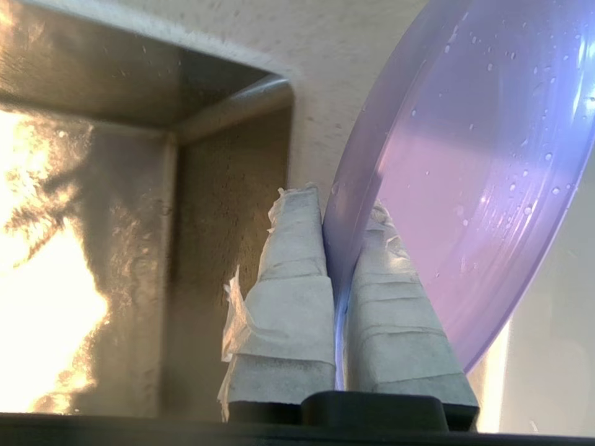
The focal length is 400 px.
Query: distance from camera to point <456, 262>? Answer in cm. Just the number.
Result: 21.7
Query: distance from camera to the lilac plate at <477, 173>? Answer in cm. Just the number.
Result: 20.2
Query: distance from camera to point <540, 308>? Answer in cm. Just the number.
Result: 31.2
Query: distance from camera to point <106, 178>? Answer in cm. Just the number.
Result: 39.9
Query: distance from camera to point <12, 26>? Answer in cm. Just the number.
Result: 20.1
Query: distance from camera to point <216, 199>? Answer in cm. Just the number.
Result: 33.2
